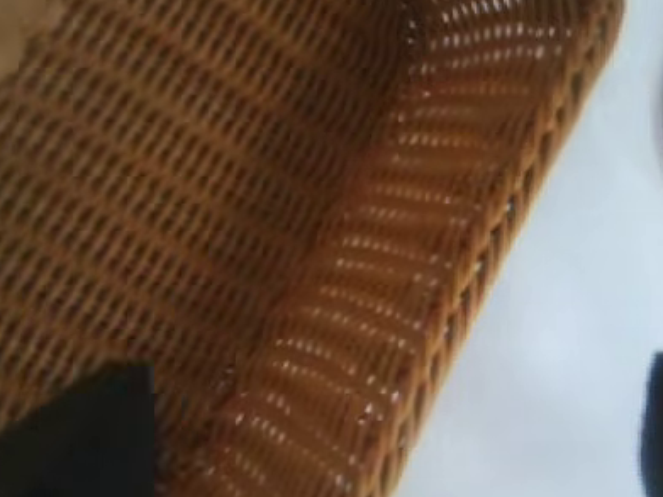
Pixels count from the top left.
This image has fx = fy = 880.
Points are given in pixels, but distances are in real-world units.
### How far apart, point to point, are the spot at (x=650, y=474) and the spot at (x=599, y=419)?
Approx. 0.323 metres.

### How far apart, point to point, are the spot at (x=99, y=2) and the spot at (x=243, y=370)?
Approx. 0.139 metres.

### How far apart, point to point, are the spot at (x=50, y=104) and the spot at (x=167, y=450)?
Approx. 0.127 metres.

### Tell me the distance from the viewpoint to the spot at (x=99, y=2).
Approx. 0.302 metres.

### Which has the larger distance to the camera, the spot at (x=82, y=236) or the spot at (x=650, y=474)?
The spot at (x=82, y=236).

